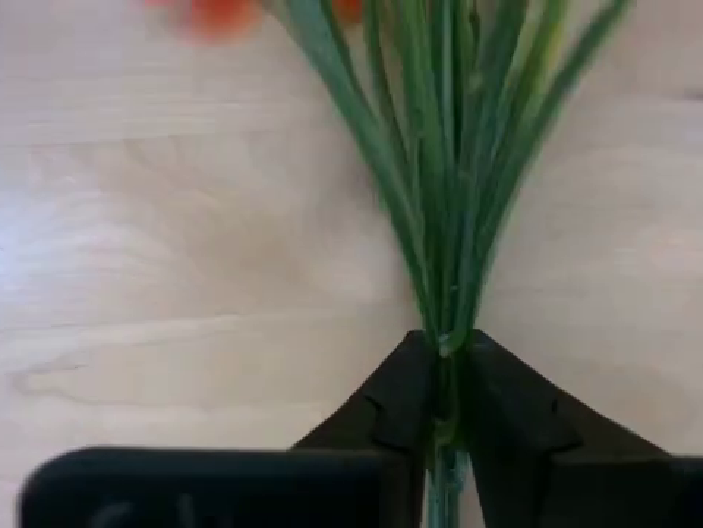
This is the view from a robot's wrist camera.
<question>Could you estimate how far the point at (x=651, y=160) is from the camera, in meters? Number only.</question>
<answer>0.103</answer>
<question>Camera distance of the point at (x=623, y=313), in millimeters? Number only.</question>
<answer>100</answer>
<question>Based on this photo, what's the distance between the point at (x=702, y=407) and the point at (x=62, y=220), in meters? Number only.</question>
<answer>0.152</answer>
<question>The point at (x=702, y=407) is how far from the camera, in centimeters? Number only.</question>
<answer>9.6</answer>
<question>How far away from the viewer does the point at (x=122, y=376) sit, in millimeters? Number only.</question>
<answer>112</answer>
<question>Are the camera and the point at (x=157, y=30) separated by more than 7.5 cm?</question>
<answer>Yes</answer>
